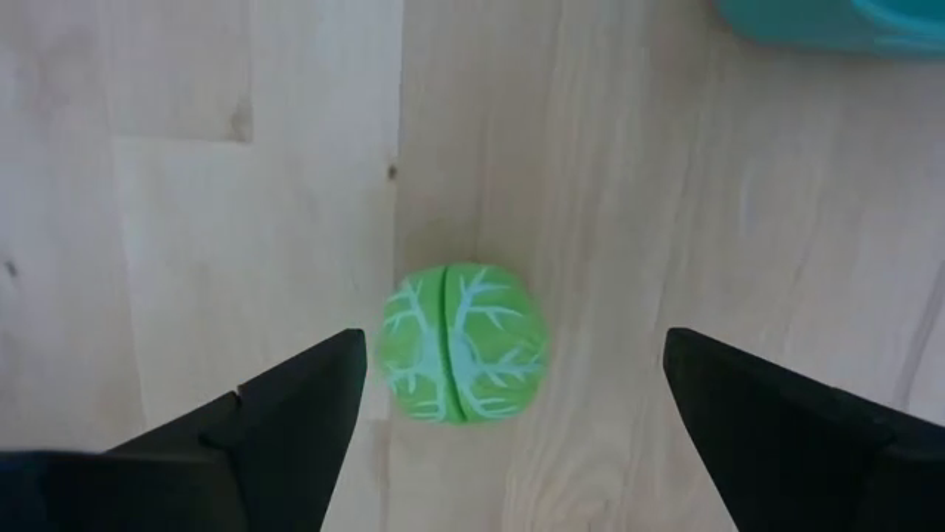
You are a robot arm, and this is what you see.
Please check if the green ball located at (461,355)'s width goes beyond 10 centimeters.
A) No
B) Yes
A) No
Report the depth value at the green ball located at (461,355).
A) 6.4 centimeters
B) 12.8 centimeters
B) 12.8 centimeters
